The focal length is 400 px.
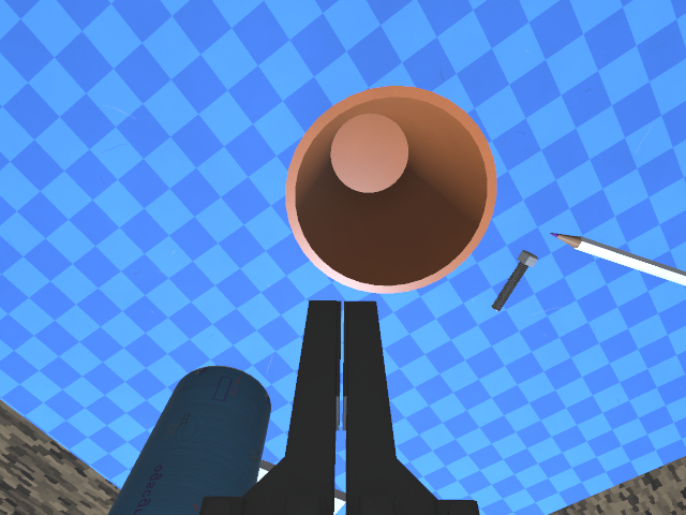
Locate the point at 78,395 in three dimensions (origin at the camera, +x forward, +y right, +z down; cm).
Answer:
(27.5, -17.9, 9.4)

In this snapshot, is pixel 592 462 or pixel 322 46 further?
pixel 592 462

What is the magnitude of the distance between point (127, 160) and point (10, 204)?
0.073m

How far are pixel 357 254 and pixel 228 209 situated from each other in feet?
0.334

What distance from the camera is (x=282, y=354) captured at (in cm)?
26.4

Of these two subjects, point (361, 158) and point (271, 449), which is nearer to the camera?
point (361, 158)

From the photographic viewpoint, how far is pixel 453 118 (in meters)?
0.120

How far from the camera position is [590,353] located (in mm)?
267

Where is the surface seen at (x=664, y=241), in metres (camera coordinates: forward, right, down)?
(0.237, 0.188, -0.009)

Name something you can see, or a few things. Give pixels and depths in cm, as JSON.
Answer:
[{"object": "bolt", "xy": [515, 278], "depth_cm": 23.7}, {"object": "can", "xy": [199, 445], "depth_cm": 20.5}, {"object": "cup", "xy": [390, 189], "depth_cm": 21.4}, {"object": "pencil", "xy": [624, 258], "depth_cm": 23.2}]

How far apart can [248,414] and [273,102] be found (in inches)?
6.90

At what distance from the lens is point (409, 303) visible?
0.250 m

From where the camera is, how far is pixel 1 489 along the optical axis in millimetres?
1414

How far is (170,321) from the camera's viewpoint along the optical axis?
253 millimetres

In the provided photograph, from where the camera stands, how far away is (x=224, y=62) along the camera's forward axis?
19.6cm

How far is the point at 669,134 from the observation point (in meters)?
0.213

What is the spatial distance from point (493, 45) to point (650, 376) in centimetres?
24.1

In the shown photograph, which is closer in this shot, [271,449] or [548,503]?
[271,449]
